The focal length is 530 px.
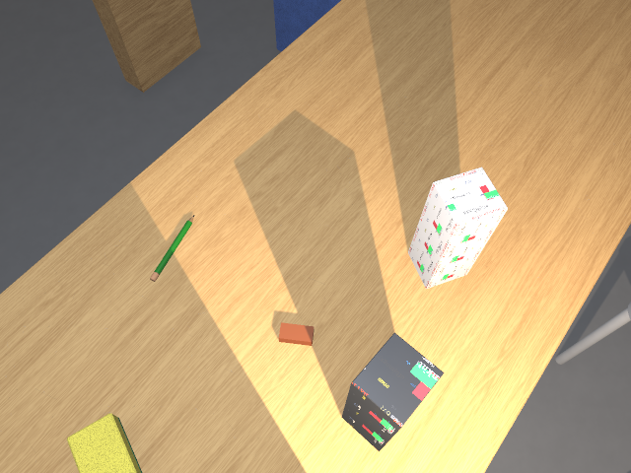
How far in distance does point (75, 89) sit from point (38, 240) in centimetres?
70.4

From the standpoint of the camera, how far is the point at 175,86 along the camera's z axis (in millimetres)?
2190

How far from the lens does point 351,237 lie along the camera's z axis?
0.860 metres

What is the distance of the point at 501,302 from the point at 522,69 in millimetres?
501

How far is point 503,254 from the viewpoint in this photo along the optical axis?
33.35 inches

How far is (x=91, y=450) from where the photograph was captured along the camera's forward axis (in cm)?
67.4

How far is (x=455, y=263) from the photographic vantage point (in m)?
0.764

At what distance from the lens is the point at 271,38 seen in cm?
232.7

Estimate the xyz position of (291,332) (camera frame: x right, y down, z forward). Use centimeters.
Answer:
(-3.5, 13.8, 76.5)

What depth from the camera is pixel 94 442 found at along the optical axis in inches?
26.72

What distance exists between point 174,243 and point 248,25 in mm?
1800

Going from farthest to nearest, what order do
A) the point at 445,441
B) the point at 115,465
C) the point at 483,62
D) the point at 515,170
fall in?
the point at 483,62, the point at 515,170, the point at 445,441, the point at 115,465

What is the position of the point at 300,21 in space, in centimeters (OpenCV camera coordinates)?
(-5.9, -83.5, 206.3)

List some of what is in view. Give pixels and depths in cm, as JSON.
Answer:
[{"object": "block", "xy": [296, 334], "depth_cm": 76.3}, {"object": "box", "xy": [455, 226], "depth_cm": 65.0}, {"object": "pen", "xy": [172, 249], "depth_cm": 83.7}]

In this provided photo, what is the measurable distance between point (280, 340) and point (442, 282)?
0.860 feet

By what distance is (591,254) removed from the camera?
84.8cm

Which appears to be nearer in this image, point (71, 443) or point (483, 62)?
point (71, 443)

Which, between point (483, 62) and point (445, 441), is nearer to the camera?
point (445, 441)
